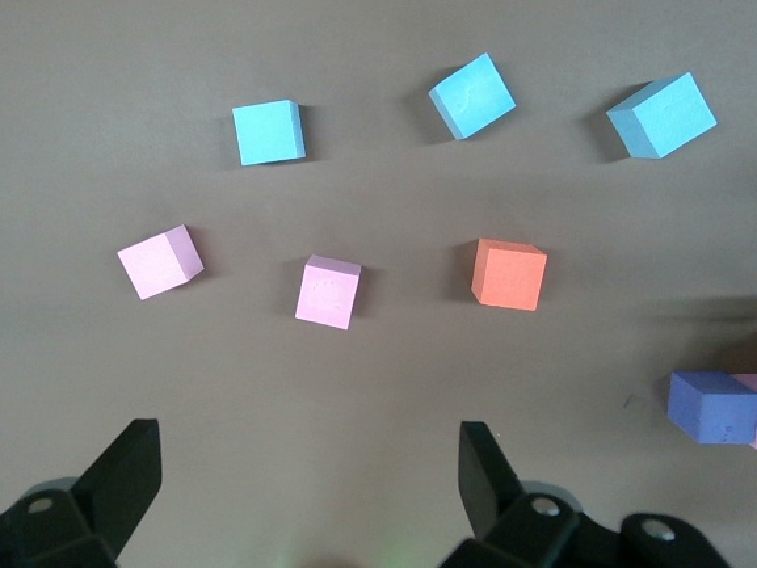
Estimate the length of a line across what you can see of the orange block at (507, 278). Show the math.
Physical span ≈ 6.9 cm
Opposite edges: (504, 306), (513, 243)
Span in pixels = √((513 − 504)² + (306 − 243)²) = 64 px
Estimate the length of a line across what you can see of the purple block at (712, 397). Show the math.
Physical span ≈ 8.3 cm
Opposite edges: (711, 444), (713, 372)
Span in pixels = √((713 − 711)² + (444 − 372)²) = 72 px
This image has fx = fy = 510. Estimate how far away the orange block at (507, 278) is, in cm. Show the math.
Distance from the camera = focal length × physical span / span in pixels = 510 × 6.9 / 64 = 55.0 cm
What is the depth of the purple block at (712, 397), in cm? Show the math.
Distance from the camera = focal length × physical span / span in pixels = 510 × 8.3 / 72 = 58.8 cm
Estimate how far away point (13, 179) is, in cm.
61.4
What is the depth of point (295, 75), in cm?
56.6
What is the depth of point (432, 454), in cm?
65.6
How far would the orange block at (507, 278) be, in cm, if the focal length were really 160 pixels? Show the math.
Distance from the camera = focal length × physical span / span in pixels = 160 × 6.9 / 64 = 17.2 cm
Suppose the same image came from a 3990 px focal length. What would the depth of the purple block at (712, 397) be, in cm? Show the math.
Distance from the camera = focal length × physical span / span in pixels = 3990 × 8.3 / 72 = 460.0 cm
